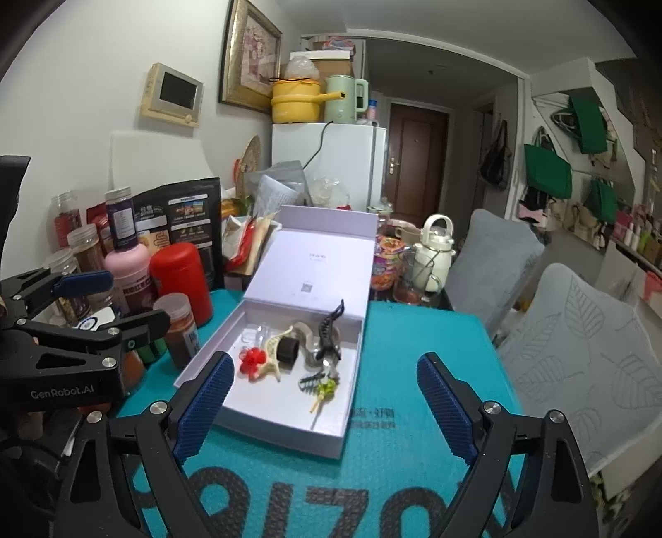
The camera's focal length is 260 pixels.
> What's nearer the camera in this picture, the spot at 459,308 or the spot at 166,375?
The spot at 166,375.
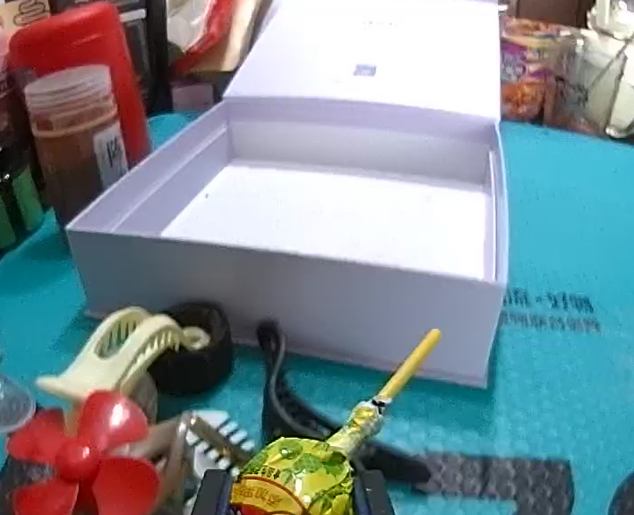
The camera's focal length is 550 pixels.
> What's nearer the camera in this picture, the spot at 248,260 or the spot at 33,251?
The spot at 248,260.
